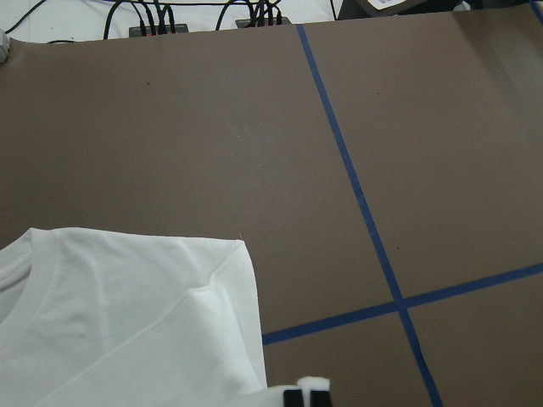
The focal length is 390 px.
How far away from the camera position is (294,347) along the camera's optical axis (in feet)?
1.209

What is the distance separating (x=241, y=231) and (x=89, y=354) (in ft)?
0.584

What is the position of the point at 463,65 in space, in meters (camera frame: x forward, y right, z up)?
(0.560, 0.273, 0.195)

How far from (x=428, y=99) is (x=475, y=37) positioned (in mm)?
162

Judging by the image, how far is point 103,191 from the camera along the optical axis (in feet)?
1.353

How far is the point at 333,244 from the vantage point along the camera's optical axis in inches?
16.43

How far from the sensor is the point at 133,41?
504 mm

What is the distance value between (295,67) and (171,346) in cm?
37.1

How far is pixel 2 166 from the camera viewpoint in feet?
1.346

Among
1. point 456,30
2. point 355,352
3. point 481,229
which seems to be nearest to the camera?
point 355,352

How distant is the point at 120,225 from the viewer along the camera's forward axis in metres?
0.399

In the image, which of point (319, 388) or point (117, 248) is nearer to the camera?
point (319, 388)

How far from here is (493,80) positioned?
0.553m

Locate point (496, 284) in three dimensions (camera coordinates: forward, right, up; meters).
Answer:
(0.421, 0.241, -0.088)

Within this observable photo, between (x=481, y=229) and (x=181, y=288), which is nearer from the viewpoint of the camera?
(x=181, y=288)

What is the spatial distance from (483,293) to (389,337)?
0.386ft

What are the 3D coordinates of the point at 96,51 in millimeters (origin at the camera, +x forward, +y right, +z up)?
(490, -220, 189)

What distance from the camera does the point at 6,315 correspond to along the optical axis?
349 millimetres

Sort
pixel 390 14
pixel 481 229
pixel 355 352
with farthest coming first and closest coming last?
pixel 390 14 > pixel 481 229 > pixel 355 352

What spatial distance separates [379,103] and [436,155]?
0.324ft

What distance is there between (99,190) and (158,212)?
6.7 cm

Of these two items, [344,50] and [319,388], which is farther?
[344,50]

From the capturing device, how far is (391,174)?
0.465 meters
